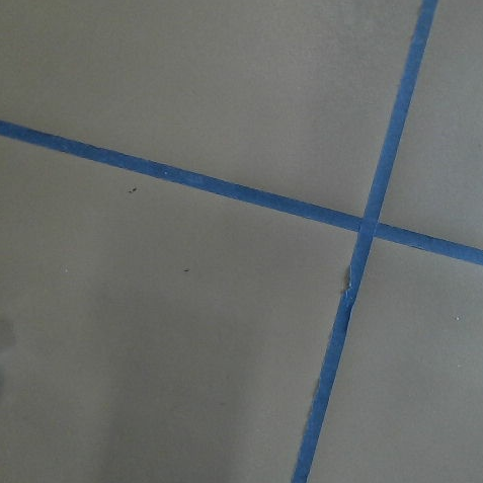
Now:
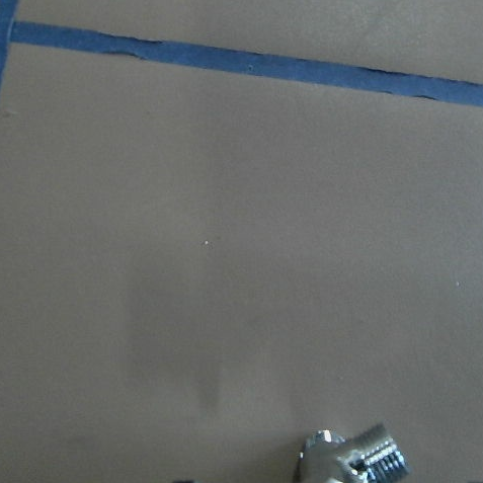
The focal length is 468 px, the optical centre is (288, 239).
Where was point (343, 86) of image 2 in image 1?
[13, 137]
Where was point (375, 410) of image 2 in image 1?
[3, 343]
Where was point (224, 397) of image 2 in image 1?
out of view
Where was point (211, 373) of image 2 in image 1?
out of view
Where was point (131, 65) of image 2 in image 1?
out of view
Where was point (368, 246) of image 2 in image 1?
[13, 241]
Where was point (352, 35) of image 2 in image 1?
[24, 105]
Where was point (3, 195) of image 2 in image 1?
out of view
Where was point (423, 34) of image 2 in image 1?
[69, 110]
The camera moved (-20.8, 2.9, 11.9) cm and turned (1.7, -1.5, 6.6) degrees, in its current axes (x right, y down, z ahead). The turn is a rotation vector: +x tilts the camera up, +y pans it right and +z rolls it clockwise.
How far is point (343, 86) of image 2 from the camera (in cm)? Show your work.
Same point in image 1: (13, 137)
Lens distortion: small
Without the rotation = (13, 137) rotated by (-1.7, 1.5, -6.6) degrees = (22, 184)
Disparity in x = 22 − 343 = -321 px
Pixels from centre = 22 − 288 = -266 px
Depth = (focal length × move right − pixels from centre × move ahead) / disparity = (468 × (-20.8) − (-266) × 11.9) / (-321) = (-9734.4 − (-3165.4)) / (-321) = -6569 / (-321) = 20.5 cm
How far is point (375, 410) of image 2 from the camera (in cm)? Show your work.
Same point in image 1: (3, 343)
Lens distortion: small
Without the rotation = (3, 343) rotated by (-1.7, 1.5, -6.6) degrees = (32, 387)
Disparity in x = 32 − 375 = -343 px
Pixels from centre = 32 − 288 = -256 px
Depth = (focal length × move right − pixels from centre × move ahead) / disparity = (468 × (-20.8) − (-256) × 11.9) / (-343) = (-9734.4 − (-3046.4)) / (-343) = -6688 / (-343) = 19.5 cm
